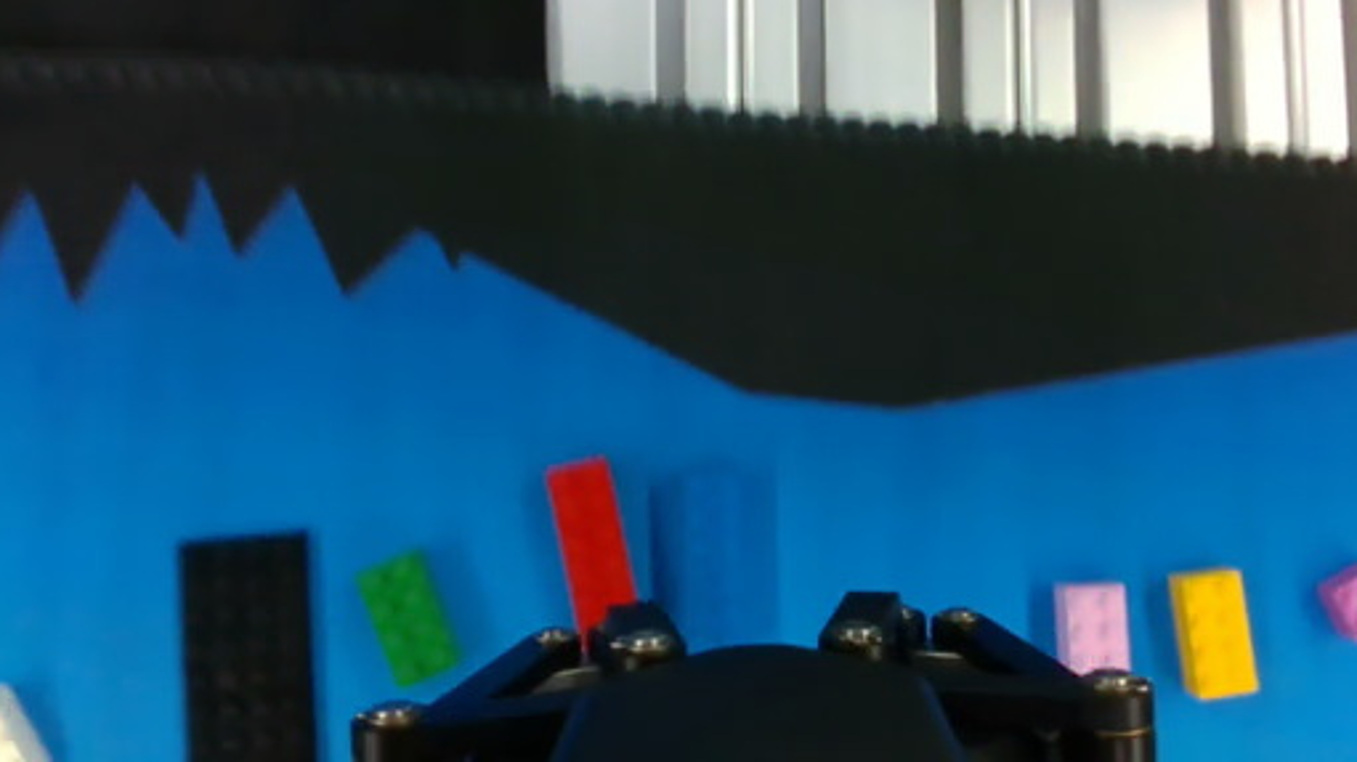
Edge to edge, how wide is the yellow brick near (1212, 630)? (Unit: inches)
about 0.8 in
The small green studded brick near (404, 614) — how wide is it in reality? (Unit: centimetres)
about 1.7 cm
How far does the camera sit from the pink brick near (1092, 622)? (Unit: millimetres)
about 322 mm
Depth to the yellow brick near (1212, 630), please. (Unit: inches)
about 12.8 in
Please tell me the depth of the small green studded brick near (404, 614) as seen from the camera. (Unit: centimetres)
about 30.7 cm
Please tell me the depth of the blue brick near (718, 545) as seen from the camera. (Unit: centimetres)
about 32.4 cm
